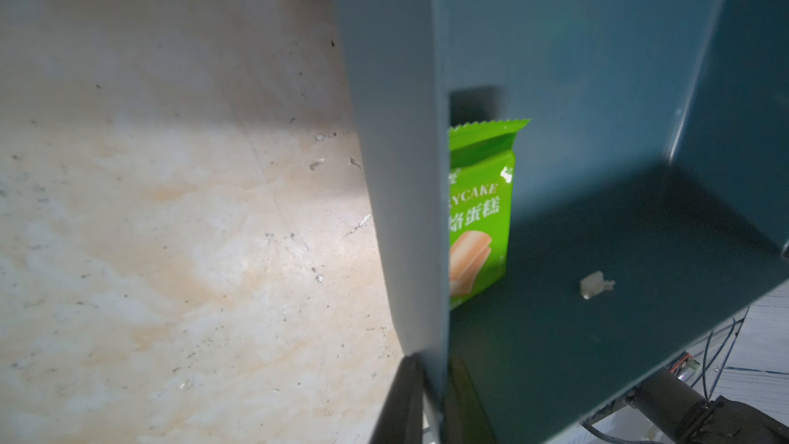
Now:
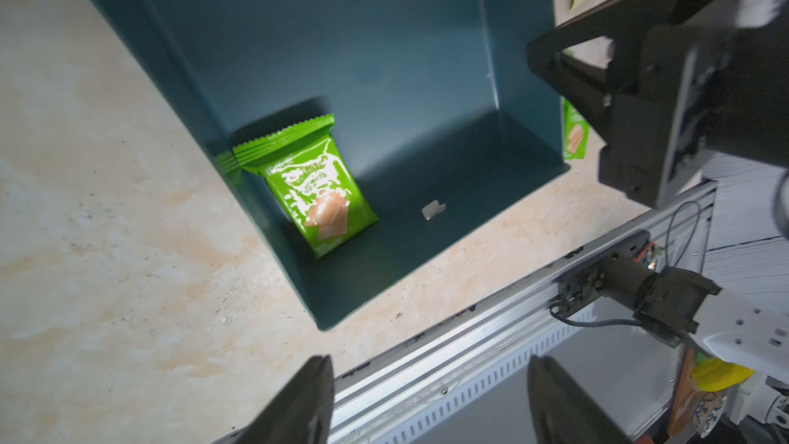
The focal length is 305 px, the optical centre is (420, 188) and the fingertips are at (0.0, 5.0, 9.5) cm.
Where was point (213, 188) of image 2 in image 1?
[221, 191]
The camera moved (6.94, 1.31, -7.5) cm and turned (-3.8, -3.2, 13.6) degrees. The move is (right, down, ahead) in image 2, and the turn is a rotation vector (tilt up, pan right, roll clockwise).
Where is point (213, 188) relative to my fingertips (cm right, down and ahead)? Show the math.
Match in image 1: (221, 191)
Lens distortion: small
Without the rotation = (221, 191) rotated by (3.8, 3.2, -13.6) degrees = (249, 214)
Disparity in x = 249 - 213 = 36 px
Pixels from centre = 249 - 420 = -171 px
Depth = (focal length * move right - pixels from centre * move ahead) / disparity = (305 * 6.94 - (-171) * (-7.5)) / 36 = (2116.7 - 1282.5) / 36 = 834.2 / 36 = 23.2 cm
Right of the camera = (x - centre x) * depth / focal length = (213 - 420) * 23.2 / 305 = -15.7 cm
Down from the camera = (y - centre y) * depth / focal length = (188 - 188) * 23.2 / 305 = 0.0 cm
From the fingertips = (right, down, depth) - fingertips = (-15.7, 0.0, 23.2) - (0.0, 5.0, 9.5) = (-15.7, -5.0, 13.7) cm
Between the fingers? no
